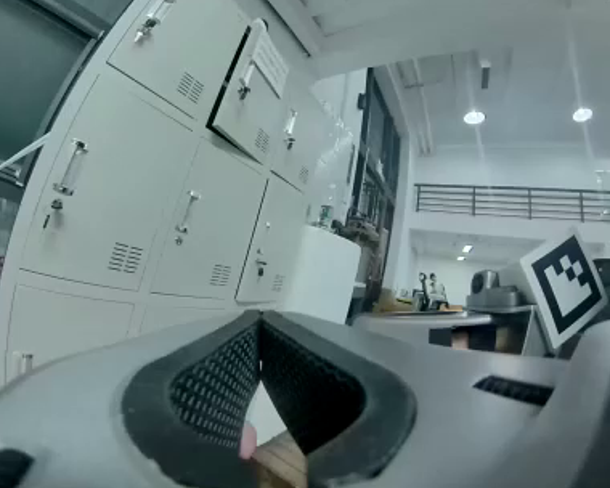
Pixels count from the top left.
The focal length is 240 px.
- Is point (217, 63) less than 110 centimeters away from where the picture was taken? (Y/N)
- Y.
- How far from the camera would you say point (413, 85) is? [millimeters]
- 4320 millimeters.
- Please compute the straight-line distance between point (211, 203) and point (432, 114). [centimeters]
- 621.4 centimeters.
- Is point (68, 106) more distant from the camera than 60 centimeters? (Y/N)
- N.
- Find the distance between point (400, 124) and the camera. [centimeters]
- 503.3 centimeters.
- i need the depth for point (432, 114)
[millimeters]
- 5017 millimeters.
